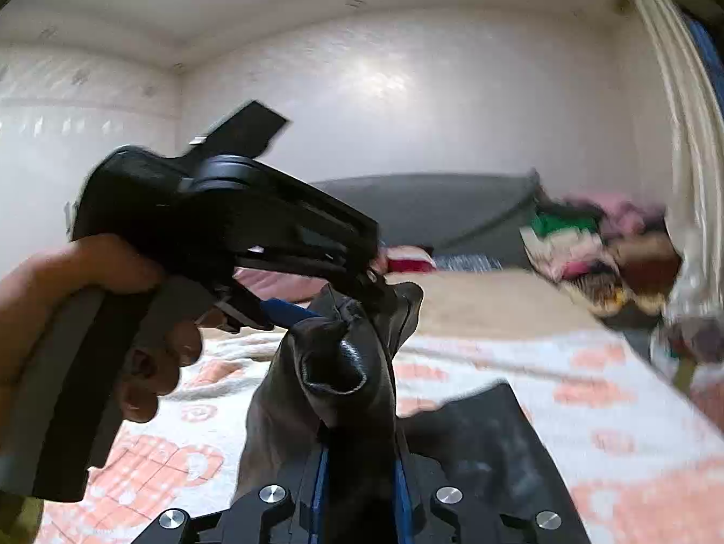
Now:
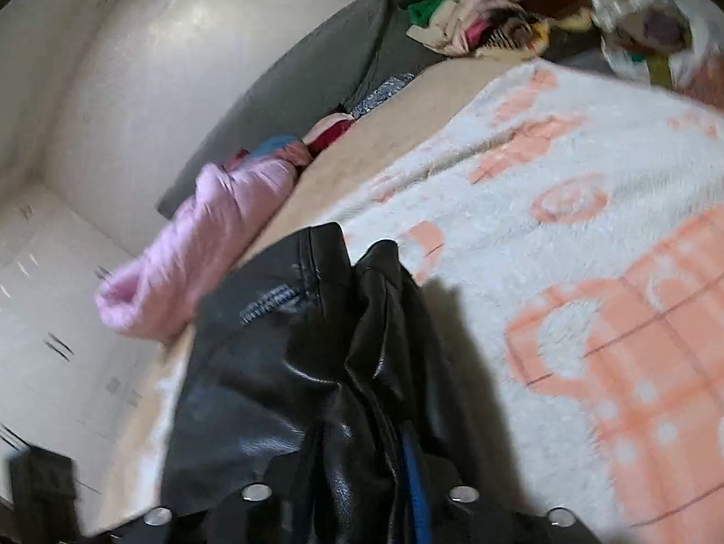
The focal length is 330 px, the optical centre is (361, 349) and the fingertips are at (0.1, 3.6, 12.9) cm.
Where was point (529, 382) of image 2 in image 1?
[583, 515]
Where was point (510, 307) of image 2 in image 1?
[573, 479]
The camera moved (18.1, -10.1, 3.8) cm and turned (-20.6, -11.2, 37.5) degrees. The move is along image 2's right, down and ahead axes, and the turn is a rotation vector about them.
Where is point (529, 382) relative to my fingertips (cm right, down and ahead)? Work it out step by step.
In image 1: (583, 515)
Lens distortion: noticeable, but triangulation still works here
With the camera's turn undone = (583, 515) rotated by (20.6, 11.2, -37.5) degrees = (708, 199)
Shift in y = 199 - 382 = -183 px
Pixels from centre = 199 - 349 = -150 px
Depth = (focal length * move down - pixels from centre * move ahead) / shift = (330 * (-10.1) - (-150) * 3.8) / (-183) = (-3333 - (-570)) / (-183) = -2763 / (-183) = 15.1 cm
Right of the camera ≈ 8.5 cm
Down from the camera ≈ 1.7 cm
Offset = (right, down, depth) - fingertips = (8.5, 1.7, 15.1) - (0.1, 3.6, 12.9) = (8.4, -1.9, 2.2) cm
Between the fingers? no
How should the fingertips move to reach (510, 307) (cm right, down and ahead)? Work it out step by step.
In image 1: (573, 479)
Lens distortion: too large to triangulate
Depth by eye ≈ 17.7 cm
Right of the camera ≈ 8.6 cm
Down from the camera ≈ -2.4 cm
Offset = (right, down, depth) - fingertips = (8.6, -2.4, 17.7) - (0.1, 3.6, 12.9) = (8.5, -6.0, 4.8) cm
Between the fingers? no
